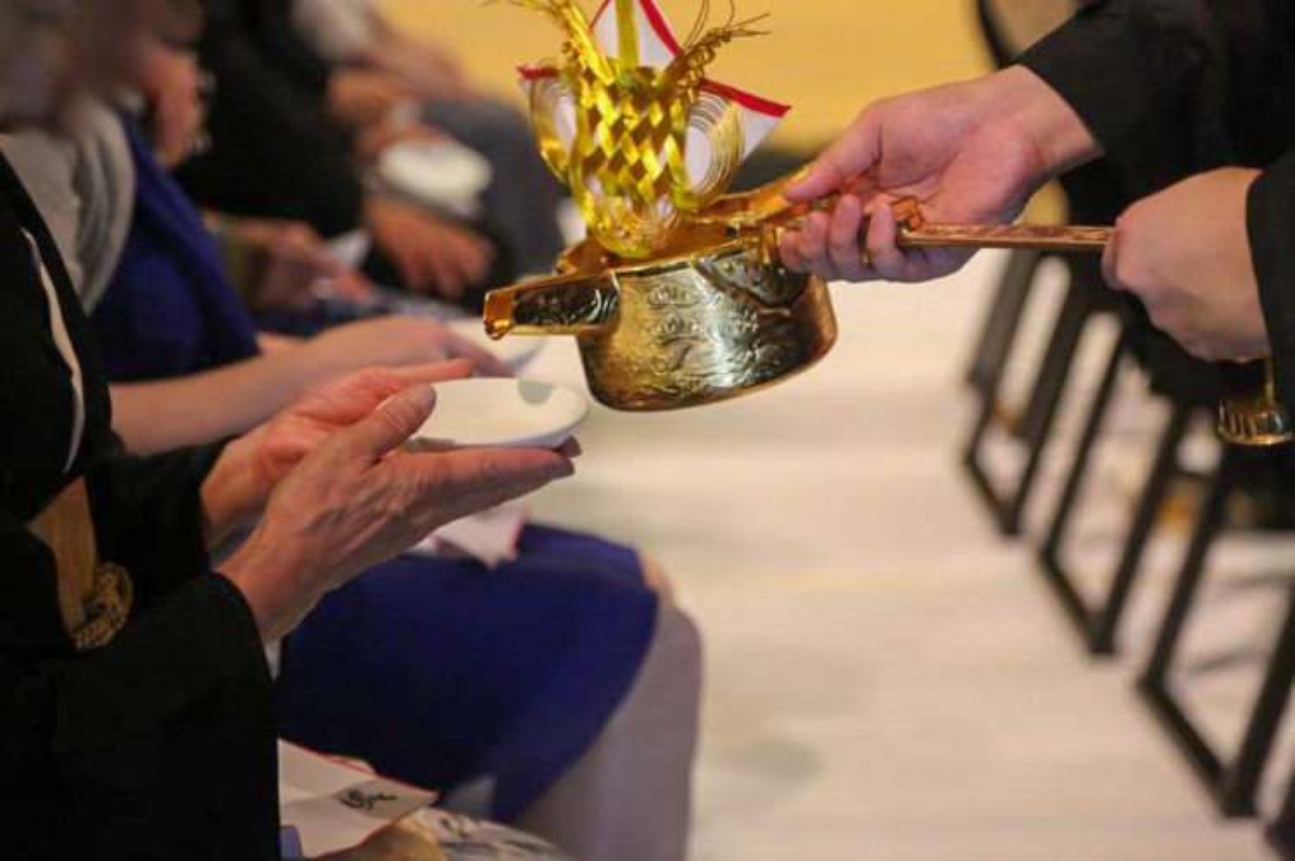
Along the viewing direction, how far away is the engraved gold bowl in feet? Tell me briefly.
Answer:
Maybe 4.7 ft.
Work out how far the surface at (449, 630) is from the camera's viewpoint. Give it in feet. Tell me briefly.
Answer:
Somewhere near 5.7 ft.
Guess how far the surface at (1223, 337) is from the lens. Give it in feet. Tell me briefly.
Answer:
Approximately 4.5 ft.
